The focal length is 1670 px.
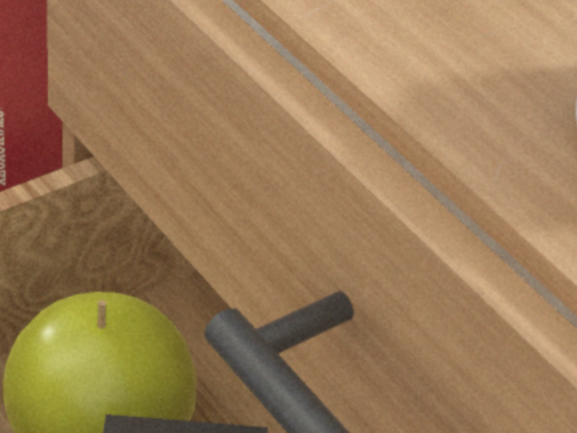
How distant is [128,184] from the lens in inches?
19.75

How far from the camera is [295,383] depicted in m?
0.392

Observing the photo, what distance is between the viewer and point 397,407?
0.415 metres

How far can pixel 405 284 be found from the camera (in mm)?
392

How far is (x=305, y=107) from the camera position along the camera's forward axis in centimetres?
40.9

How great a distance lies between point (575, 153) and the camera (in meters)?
0.390

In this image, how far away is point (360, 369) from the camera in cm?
42.4
